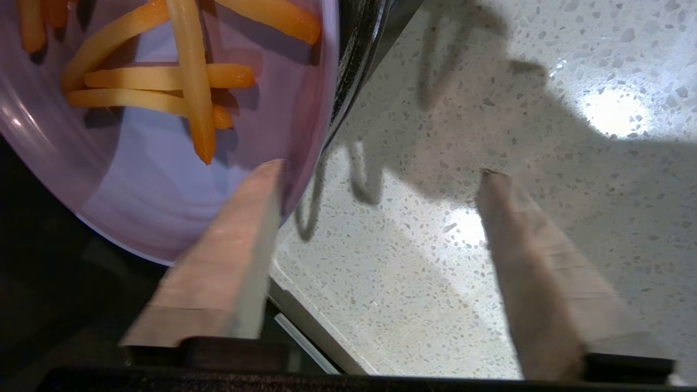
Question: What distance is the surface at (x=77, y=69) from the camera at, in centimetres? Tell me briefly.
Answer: In this image, the depth of the surface at (x=77, y=69) is roughly 16.0 cm.

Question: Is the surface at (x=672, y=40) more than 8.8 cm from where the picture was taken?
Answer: yes

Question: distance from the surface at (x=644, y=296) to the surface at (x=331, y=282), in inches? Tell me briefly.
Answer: distance from the surface at (x=644, y=296) to the surface at (x=331, y=282) is roughly 6.8 in

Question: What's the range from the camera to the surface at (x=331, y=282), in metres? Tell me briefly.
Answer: The estimated depth of the surface at (x=331, y=282) from the camera is 0.241 m.

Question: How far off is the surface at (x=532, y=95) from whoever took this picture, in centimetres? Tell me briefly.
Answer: The camera sees the surface at (x=532, y=95) at a depth of 15.4 cm.

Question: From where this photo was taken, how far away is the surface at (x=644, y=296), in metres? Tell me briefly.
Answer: The surface at (x=644, y=296) lies at roughly 0.167 m from the camera.

